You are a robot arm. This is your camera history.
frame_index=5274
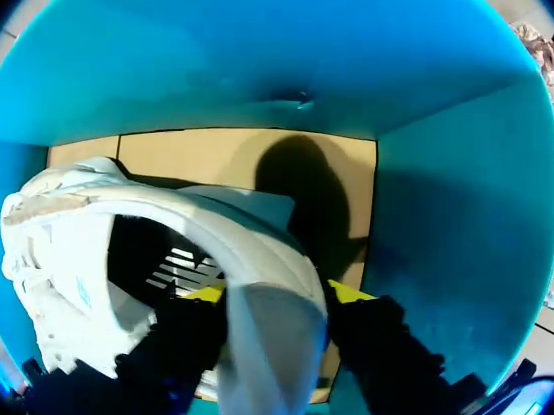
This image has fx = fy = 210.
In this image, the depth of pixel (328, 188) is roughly 15 cm.
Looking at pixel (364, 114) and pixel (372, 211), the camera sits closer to pixel (364, 114).
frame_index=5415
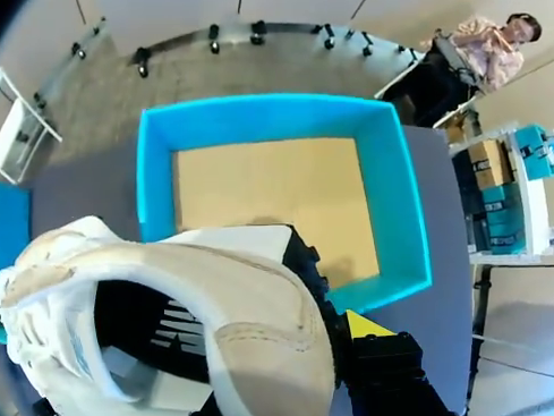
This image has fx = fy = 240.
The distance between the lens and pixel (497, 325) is 108 cm.
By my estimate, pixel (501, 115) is 132 cm from the camera.
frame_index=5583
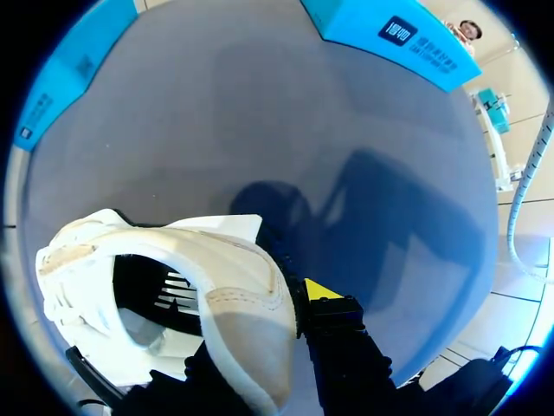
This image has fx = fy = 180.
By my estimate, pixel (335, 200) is 17 cm from the camera.
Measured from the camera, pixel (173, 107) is 14 cm away.
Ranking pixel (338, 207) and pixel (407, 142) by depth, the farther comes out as pixel (407, 142).
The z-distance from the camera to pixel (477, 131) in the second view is 164 cm.
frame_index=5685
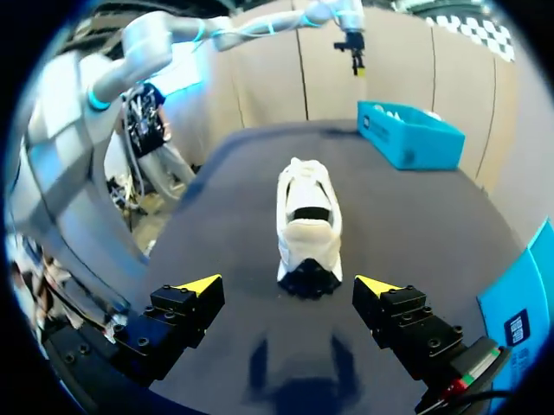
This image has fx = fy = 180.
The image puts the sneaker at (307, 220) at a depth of 18 cm.
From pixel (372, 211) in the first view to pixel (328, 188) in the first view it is 4 cm.
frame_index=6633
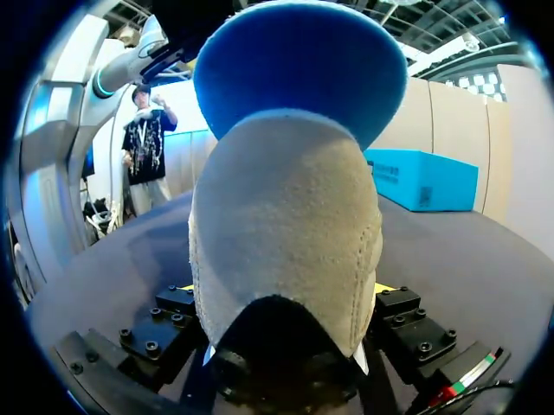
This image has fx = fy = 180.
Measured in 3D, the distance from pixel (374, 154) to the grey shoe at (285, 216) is 58 cm.
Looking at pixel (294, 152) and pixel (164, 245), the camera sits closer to pixel (294, 152).
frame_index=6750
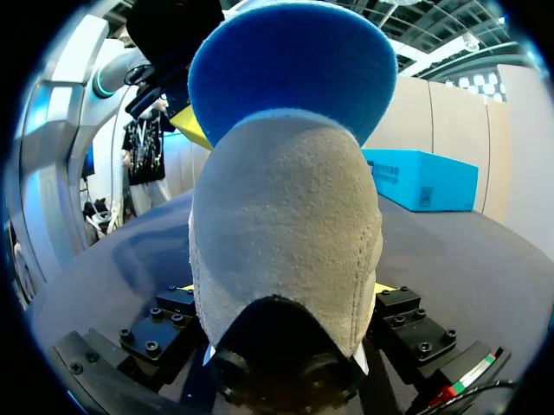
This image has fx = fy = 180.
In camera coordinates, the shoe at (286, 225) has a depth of 5 cm.
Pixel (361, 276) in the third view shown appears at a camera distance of 17 cm.
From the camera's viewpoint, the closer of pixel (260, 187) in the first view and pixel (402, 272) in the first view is pixel (402, 272) in the first view.
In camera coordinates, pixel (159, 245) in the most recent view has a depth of 21 cm.
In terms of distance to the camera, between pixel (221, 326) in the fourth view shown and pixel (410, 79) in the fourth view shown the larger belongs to pixel (410, 79) in the fourth view shown.
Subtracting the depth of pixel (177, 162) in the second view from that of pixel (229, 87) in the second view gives 90 cm.
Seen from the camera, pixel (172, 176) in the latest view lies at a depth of 183 cm.
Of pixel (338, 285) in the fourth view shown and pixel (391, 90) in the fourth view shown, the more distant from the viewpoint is pixel (391, 90) in the fourth view shown.
